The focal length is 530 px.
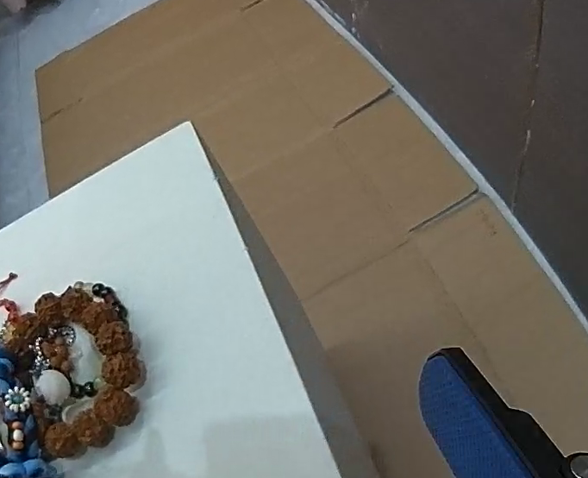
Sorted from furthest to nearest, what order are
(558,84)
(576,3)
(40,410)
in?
(558,84) > (576,3) > (40,410)

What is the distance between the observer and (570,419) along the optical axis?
0.568m

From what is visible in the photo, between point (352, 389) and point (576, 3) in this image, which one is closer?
point (576, 3)

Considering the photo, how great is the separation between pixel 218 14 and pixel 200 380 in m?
1.081

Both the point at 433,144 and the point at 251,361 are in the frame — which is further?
the point at 433,144

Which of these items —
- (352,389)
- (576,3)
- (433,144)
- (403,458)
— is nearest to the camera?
(576,3)

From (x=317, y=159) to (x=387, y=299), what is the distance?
0.273 metres

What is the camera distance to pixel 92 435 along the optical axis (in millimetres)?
231

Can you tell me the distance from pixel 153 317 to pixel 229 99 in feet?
2.545

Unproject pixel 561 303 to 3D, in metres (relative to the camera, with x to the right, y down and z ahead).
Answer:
(0.361, 0.089, 0.645)

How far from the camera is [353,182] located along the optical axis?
0.820 meters

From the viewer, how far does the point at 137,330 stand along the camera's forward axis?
0.898 ft

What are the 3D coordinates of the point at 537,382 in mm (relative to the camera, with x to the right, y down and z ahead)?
(311, 180, 603)

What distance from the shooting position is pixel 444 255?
0.721m

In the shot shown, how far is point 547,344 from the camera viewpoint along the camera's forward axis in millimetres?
623

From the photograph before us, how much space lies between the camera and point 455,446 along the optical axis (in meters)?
0.098

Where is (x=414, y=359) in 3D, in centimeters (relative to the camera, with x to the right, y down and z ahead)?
(15.7, 15.3, 66.0)

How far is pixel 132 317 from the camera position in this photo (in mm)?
279

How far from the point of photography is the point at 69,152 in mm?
1040

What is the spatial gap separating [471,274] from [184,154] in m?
0.494

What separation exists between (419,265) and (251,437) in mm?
533

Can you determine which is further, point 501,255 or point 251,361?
point 501,255

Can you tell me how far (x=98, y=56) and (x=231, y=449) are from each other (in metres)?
1.198
